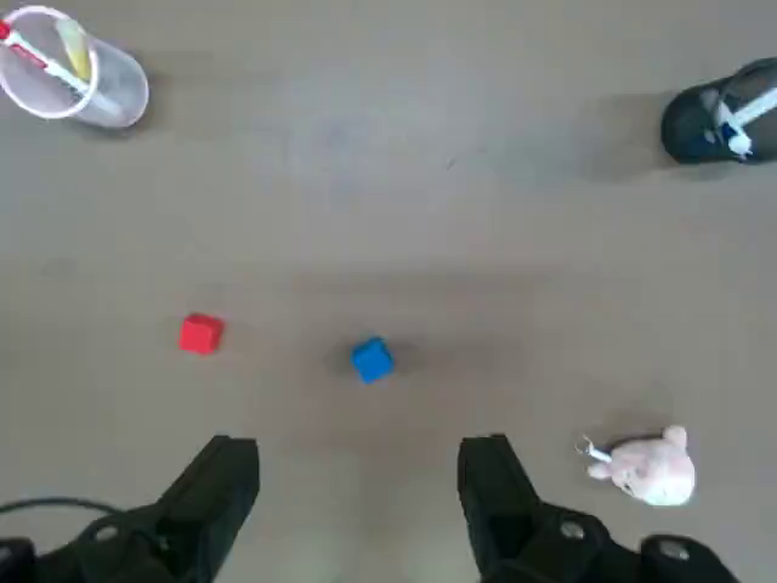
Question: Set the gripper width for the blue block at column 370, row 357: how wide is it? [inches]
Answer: about 1.7 in

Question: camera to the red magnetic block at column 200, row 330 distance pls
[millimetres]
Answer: about 518 mm

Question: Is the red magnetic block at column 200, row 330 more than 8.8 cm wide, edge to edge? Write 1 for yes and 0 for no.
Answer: 0

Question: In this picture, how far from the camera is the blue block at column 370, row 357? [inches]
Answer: about 20.9 in

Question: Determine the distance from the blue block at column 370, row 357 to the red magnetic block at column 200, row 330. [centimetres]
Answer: about 19.0 cm

